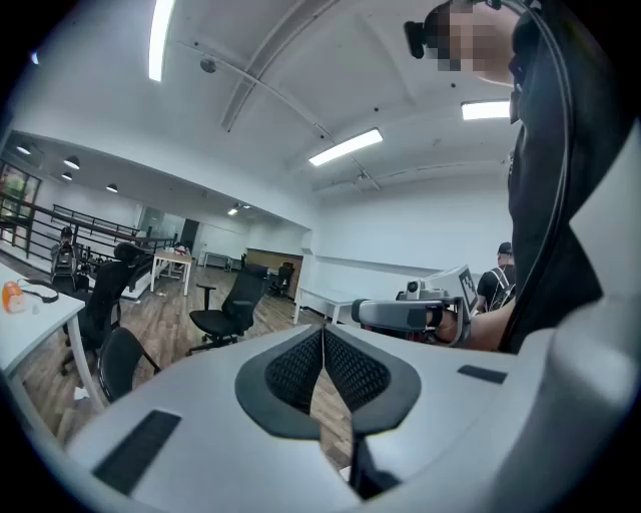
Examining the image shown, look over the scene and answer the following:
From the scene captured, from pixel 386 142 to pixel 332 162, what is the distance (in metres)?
1.203

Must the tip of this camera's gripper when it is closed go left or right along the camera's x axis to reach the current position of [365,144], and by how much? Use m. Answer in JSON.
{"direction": "right", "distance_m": 0.566}

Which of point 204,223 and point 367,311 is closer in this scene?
point 367,311

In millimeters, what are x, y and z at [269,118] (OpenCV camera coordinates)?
(-875, -2335, 2026)

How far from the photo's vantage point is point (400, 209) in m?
2.650

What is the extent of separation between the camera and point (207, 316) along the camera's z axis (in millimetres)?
1291

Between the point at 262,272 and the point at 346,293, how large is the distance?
190.2cm

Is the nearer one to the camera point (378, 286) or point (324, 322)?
point (378, 286)

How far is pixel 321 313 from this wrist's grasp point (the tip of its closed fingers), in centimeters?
382.6

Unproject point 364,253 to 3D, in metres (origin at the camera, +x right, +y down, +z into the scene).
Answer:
(0.897, 0.010, 3.048)

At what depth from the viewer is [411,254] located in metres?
2.387

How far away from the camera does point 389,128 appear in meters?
1.705

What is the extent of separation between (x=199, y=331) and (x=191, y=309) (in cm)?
79.5

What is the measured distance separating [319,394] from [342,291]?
2.305 meters

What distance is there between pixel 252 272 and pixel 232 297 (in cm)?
40.7

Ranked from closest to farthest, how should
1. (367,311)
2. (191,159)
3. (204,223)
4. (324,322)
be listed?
(367,311)
(191,159)
(324,322)
(204,223)

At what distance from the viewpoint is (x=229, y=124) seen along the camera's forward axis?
2046 millimetres

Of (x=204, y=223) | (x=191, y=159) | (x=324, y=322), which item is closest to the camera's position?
(x=191, y=159)

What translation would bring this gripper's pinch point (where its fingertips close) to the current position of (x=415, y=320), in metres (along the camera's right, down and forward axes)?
(0.091, 0.017, 0.027)

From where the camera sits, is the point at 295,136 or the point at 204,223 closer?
the point at 295,136

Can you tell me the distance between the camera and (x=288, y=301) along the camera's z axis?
4.334 meters

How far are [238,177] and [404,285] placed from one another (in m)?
3.692

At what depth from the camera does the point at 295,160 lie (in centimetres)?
307.8

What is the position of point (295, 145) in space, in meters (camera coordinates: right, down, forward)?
(-0.498, -2.187, 2.667)

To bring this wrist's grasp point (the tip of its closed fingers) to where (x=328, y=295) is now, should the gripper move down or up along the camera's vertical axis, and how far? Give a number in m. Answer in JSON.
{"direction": "down", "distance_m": 0.672}

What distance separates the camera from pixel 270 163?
3.048 meters

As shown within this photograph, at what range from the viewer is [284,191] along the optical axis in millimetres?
3376
